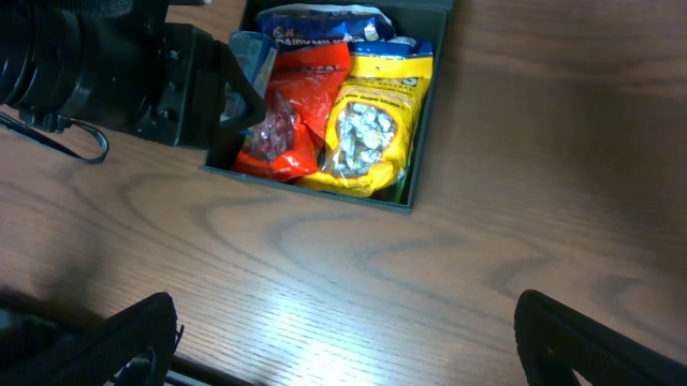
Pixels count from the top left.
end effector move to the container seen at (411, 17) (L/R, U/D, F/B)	right by 0.064 m, up by 0.084 m, forward by 0.286 m
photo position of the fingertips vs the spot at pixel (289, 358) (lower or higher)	higher
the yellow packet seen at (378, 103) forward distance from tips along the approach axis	0.253 m
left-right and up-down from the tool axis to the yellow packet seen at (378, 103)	right by 0.033 m, up by 0.012 m
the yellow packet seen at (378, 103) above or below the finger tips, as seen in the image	above
